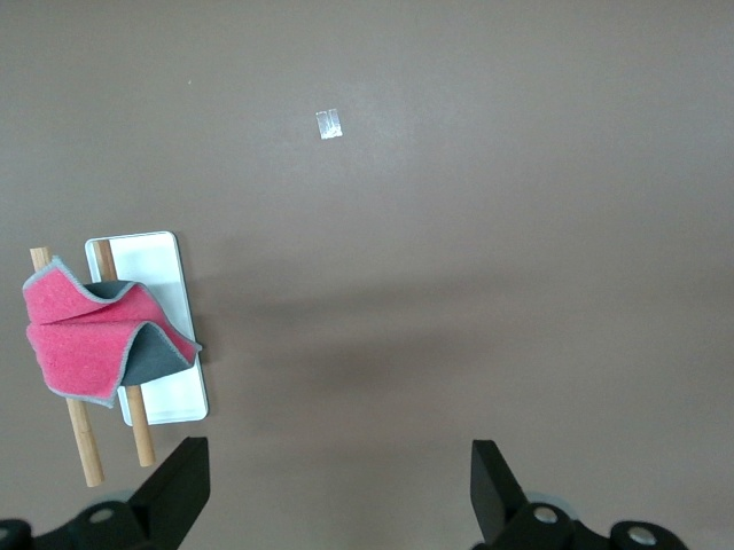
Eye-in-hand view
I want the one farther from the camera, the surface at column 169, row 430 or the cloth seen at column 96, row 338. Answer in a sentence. Comparing the surface at column 169, row 430 with the cloth seen at column 96, row 338, the object at greater depth is the surface at column 169, row 430.
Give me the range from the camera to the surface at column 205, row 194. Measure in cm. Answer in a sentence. The surface at column 205, row 194 lies at roughly 51.8 centimetres from the camera.
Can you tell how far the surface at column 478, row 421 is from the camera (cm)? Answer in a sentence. In camera coordinates, the surface at column 478, row 421 has a depth of 57.4 centimetres.
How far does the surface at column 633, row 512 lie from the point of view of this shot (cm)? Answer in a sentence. The distance between the lens and the surface at column 633, row 512 is 60.0 centimetres.
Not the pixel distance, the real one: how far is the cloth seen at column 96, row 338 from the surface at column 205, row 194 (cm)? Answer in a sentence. As the crow flies, the cloth seen at column 96, row 338 to the surface at column 205, row 194 is 19.9 centimetres.
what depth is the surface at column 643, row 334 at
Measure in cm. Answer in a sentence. From the viewpoint of this photo, the surface at column 643, row 334 is 55.2 centimetres away.
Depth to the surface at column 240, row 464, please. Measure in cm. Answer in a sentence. The surface at column 240, row 464 sits 58.5 centimetres from the camera.
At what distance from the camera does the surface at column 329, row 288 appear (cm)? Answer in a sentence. The surface at column 329, row 288 appears at a camera distance of 54.0 centimetres.
